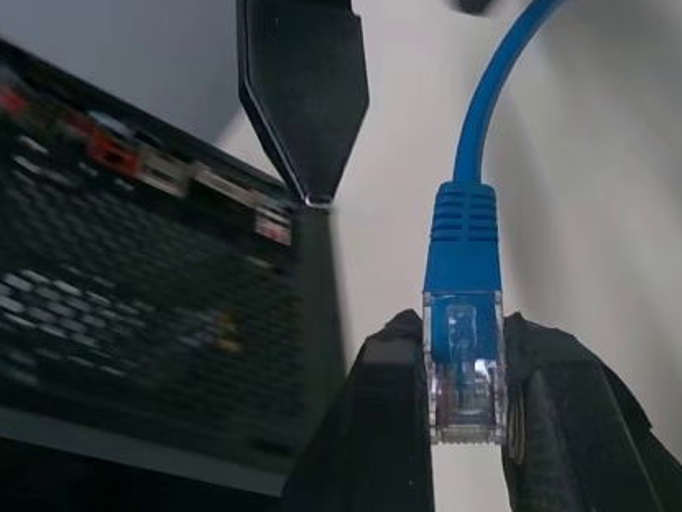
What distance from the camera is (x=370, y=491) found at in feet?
0.203

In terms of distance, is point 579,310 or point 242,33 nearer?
point 242,33

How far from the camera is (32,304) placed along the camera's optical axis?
0.242 meters

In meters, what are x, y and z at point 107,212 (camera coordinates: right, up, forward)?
(-0.100, 0.019, 0.294)

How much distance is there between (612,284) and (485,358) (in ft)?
0.387

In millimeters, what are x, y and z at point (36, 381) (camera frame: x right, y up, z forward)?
(-99, -42, 222)

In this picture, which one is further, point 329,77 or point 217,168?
point 217,168

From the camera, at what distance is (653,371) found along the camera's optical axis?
0.162 metres

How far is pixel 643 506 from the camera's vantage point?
5.8cm

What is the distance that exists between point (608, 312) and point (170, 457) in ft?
0.508

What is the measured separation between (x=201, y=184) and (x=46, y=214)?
0.274 feet

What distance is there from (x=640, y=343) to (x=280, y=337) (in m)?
0.168

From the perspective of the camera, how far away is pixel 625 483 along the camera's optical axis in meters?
0.060

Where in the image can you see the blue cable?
(462, 317)

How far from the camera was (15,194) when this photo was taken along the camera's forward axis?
27.2 centimetres

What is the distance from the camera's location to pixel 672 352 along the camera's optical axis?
15.9 cm

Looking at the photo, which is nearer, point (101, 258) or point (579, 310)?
point (579, 310)

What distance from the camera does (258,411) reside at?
26.0cm
